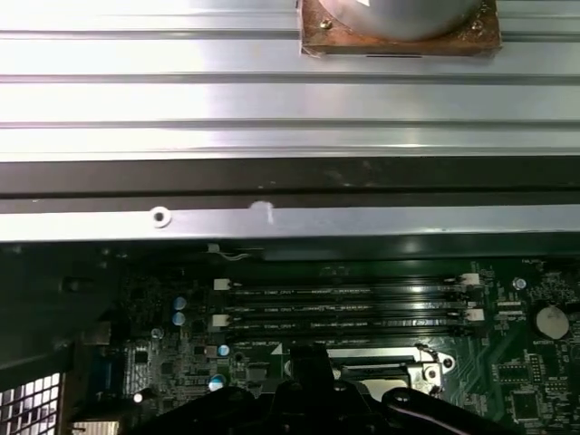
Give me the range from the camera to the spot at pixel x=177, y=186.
about 82 mm

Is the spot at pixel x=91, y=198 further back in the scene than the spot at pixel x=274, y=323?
no

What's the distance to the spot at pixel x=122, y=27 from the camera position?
about 284 mm

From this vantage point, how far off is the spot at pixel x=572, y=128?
about 275 mm

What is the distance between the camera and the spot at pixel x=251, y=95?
about 275 mm

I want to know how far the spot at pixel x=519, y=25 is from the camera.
about 291 mm

